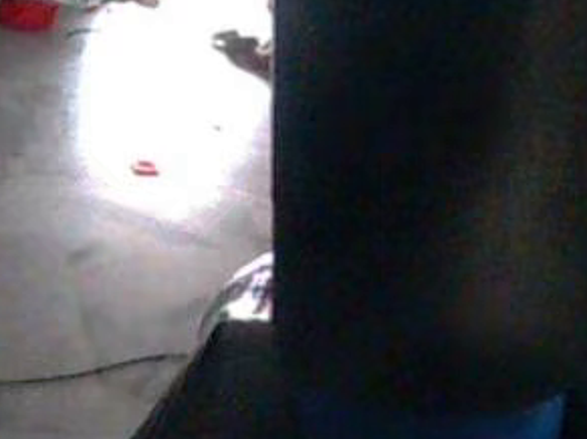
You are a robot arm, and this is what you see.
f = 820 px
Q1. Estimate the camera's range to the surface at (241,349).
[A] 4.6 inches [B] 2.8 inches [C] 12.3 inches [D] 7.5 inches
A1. [B] 2.8 inches

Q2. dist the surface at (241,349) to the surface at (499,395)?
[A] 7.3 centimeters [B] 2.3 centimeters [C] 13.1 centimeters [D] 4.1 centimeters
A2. [B] 2.3 centimeters

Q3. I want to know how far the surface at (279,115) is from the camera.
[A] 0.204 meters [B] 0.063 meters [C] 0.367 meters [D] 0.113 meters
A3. [B] 0.063 meters

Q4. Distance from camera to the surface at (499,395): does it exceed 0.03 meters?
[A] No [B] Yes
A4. [B] Yes

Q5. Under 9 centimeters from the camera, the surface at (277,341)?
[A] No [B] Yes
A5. [B] Yes

